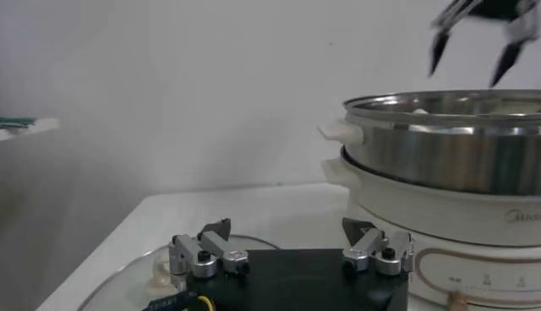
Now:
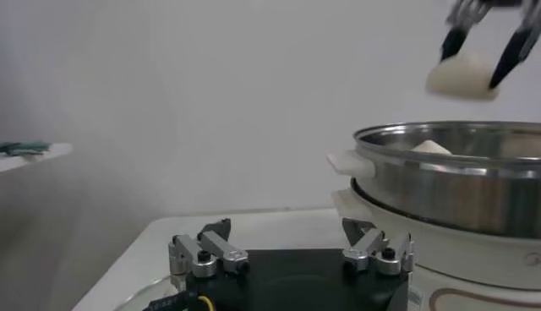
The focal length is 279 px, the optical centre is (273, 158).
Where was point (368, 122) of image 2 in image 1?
[360, 96]
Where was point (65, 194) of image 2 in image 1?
[54, 172]
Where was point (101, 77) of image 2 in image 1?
[84, 50]
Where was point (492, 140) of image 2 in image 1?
[481, 107]
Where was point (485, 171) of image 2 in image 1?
[472, 129]
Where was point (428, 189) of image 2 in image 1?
[415, 151]
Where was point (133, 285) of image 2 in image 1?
[125, 257]
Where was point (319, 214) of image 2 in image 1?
[311, 188]
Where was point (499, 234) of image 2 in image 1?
[483, 192]
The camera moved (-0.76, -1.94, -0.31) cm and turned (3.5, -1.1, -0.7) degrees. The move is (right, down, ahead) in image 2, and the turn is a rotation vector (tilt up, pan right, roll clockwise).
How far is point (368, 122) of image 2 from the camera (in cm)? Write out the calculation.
Match in image 1: (360, 96)
Lens distortion: small
Without the rotation = (360, 96) rotated by (-3.5, 1.1, 0.7) degrees = (366, 114)
Disparity in y = 114 - 122 = -8 px, too small to triangulate
Estimated depth ~ 64.7 cm
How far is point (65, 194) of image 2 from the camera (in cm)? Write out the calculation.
Match in image 1: (54, 172)
Lens distortion: small
Without the rotation = (54, 172) rotated by (-3.5, 1.1, 0.7) degrees = (61, 186)
Disparity in y = 186 - 194 = -8 px, too small to triangulate
Estimated depth ~ 66.0 cm
